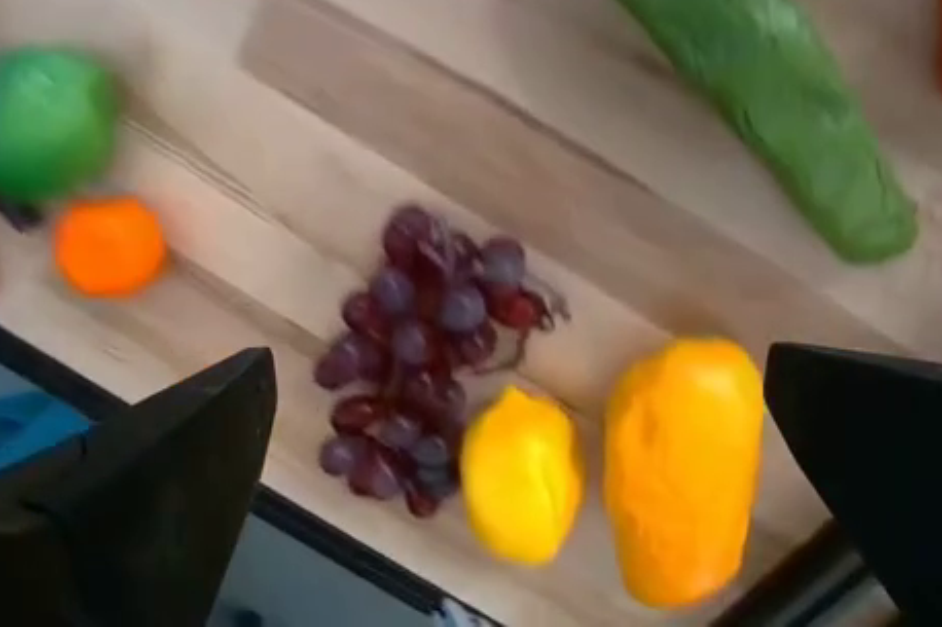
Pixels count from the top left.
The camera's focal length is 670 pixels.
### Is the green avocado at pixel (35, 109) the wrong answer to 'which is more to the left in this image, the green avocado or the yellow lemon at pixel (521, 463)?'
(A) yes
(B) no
(B)

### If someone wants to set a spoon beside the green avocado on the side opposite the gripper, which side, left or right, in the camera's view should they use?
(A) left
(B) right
(A)

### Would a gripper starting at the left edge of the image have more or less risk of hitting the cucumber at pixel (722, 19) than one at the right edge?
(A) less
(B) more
(A)

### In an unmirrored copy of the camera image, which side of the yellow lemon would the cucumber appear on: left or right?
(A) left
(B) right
(B)

